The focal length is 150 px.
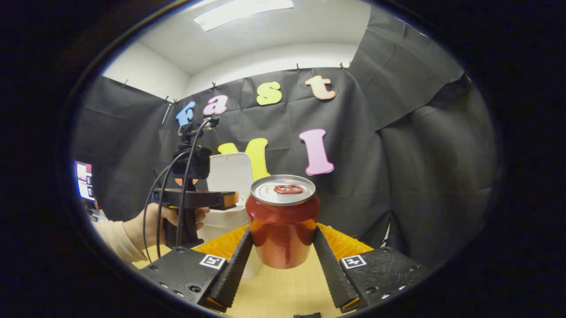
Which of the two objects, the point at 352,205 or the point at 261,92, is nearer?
the point at 352,205

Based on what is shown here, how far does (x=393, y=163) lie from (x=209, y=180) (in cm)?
89.5

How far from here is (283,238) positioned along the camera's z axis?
9.7 cm

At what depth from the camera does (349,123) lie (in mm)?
781

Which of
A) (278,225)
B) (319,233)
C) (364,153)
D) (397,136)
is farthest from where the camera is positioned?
(364,153)

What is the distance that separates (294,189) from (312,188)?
1.5 cm

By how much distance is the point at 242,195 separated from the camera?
0.476 meters

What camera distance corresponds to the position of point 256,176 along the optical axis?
0.840 metres

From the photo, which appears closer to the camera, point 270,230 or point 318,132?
point 270,230

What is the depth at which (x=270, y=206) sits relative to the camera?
9.6 cm

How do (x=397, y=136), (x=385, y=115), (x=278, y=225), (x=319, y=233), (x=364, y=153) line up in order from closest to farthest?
(x=278, y=225) < (x=319, y=233) < (x=397, y=136) < (x=385, y=115) < (x=364, y=153)

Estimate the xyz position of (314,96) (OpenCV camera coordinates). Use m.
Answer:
(0.200, -0.533, 0.874)

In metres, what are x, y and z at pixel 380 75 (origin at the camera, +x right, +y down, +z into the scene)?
(0.542, -0.574, 0.501)

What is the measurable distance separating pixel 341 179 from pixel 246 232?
0.731m

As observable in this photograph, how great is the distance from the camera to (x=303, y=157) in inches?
31.84

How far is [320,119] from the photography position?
32.62 inches

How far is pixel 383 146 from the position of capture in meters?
0.689

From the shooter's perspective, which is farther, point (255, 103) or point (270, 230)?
point (255, 103)

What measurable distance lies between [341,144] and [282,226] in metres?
0.782

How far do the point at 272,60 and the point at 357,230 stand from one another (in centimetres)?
185.8

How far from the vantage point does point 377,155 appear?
701mm

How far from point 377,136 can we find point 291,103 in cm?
63.1

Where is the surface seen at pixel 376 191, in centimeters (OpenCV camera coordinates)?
(53.2, 18.0, 68.3)
